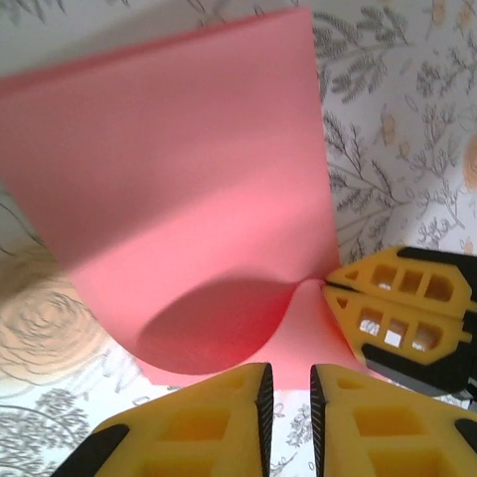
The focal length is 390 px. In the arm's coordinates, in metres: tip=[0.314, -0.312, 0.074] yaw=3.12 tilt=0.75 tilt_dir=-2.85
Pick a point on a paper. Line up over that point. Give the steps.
Paper: at (176, 151)
Spot straight below the gripper: (182, 309)
Gap right in the picture ≈ 0.001 m
Gap up in the picture ≈ 0.054 m
Picture right, in the arm's axes = (cos(yaw), sin(yaw)) = (cos(3.12), sin(3.12)) = (-1.000, 0.022)
Picture up, in the arm's axes = (-sin(yaw), cos(yaw)) = (-0.022, -1.000)
Move = gap right × picture right + gap up × picture up = 0.001 × (-1.000, 0.022) + 0.054 × (-0.022, -1.000) = (-0.002, -0.054) m
New position = tip + move = (0.314, -0.312) + (-0.002, -0.054) = (0.312, -0.366) m
Distance to move = √((-0.002)² + (-0.054)²) = 0.054 m
Lined up before the move (within 0.02 m)? 0.054 ≥ 0.02, so no
